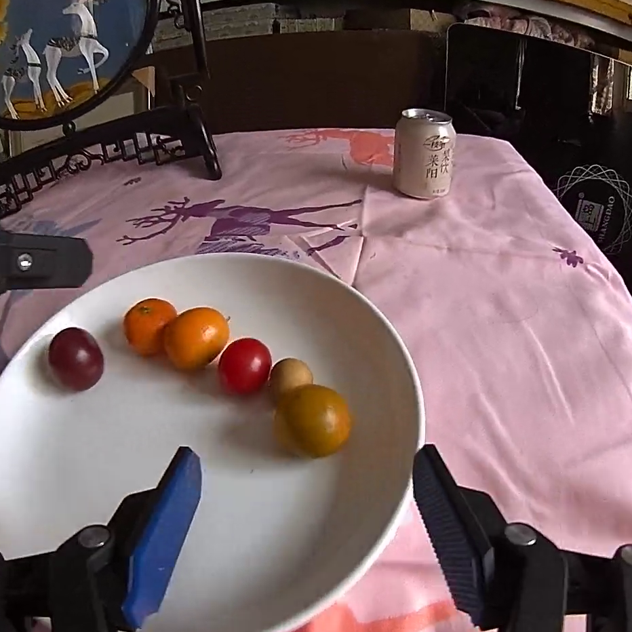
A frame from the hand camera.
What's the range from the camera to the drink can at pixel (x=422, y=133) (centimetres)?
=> 37.0 cm
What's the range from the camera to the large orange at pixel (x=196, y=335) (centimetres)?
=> 23.5 cm
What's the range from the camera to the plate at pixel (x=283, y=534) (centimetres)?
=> 18.1 cm
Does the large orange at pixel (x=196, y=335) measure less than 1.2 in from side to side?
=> No
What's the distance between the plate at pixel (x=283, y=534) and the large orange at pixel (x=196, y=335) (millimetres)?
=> 121 mm
